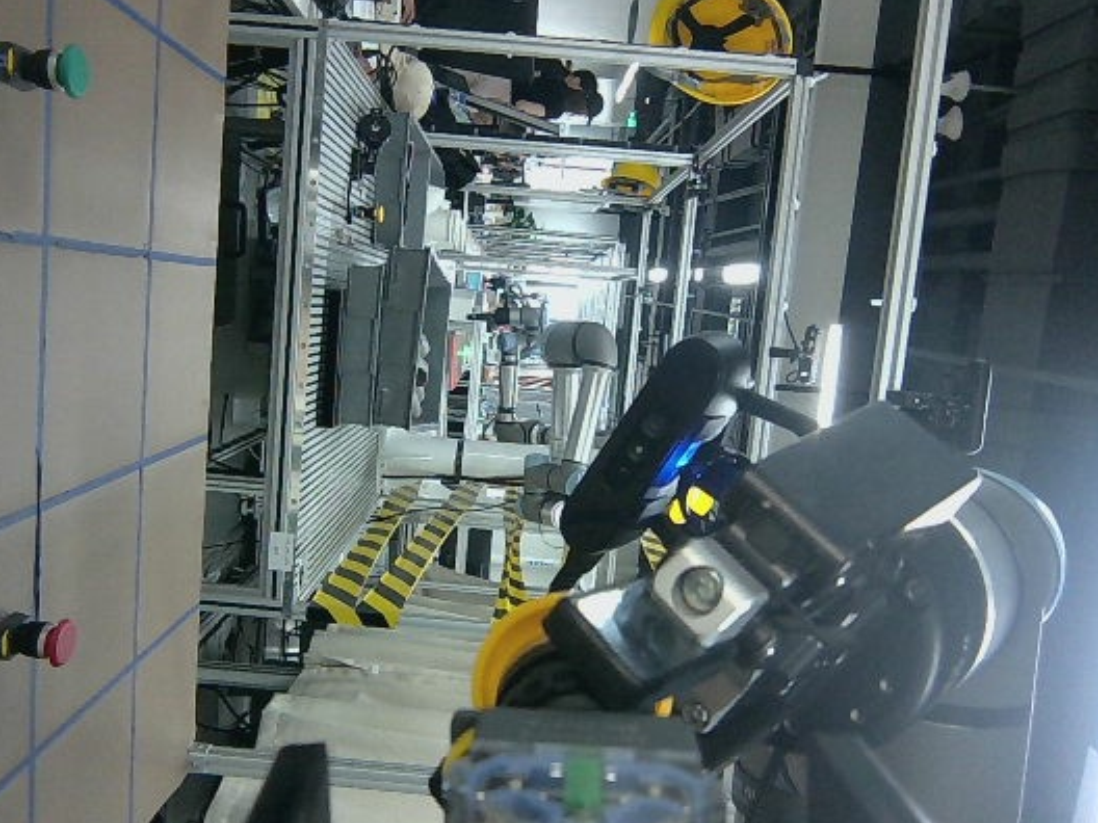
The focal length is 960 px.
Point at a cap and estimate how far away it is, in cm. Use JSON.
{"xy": [71, 71], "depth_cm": 71.6}
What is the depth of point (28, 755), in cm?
90.2
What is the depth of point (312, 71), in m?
1.91
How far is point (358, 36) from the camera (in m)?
1.90
